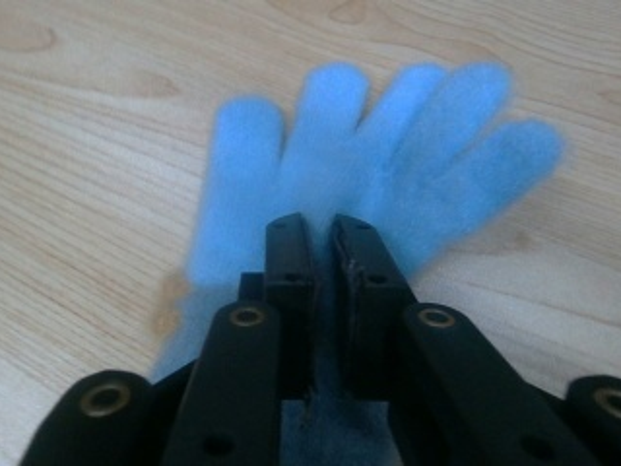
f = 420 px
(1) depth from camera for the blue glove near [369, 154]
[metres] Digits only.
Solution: 0.113
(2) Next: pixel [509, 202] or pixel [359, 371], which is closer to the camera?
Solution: pixel [359, 371]
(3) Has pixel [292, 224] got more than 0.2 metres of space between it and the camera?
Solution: No.
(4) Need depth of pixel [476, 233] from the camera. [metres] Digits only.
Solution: 0.118
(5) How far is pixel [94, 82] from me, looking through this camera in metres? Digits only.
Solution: 0.137
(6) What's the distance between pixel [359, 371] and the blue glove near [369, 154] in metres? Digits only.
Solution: 0.058
